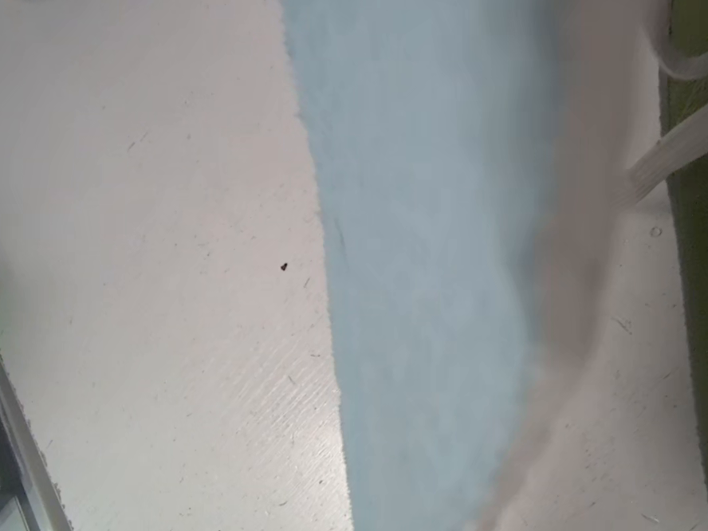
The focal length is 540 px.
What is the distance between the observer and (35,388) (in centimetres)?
30.7

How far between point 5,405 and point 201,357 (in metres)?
0.149

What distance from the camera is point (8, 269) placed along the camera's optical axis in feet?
1.117

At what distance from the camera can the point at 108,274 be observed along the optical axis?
0.983 feet

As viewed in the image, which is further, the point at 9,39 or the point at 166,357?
the point at 9,39

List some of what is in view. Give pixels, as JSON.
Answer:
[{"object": "blue insole", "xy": [418, 188]}]

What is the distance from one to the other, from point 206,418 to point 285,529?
0.206 feet

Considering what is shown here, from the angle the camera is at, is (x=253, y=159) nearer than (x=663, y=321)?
No

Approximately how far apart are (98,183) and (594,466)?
11.44 inches

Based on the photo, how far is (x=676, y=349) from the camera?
0.176 metres

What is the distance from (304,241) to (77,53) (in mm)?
210

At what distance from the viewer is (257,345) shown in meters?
0.247

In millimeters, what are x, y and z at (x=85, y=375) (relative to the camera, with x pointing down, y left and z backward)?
(58, 146, -292)

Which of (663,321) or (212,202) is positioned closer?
(663,321)

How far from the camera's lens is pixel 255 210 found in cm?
26.6

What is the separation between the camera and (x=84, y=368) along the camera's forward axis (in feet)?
0.961

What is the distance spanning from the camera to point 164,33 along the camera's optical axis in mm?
321

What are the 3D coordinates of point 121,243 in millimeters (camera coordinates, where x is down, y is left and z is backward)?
(-9, 126, -301)
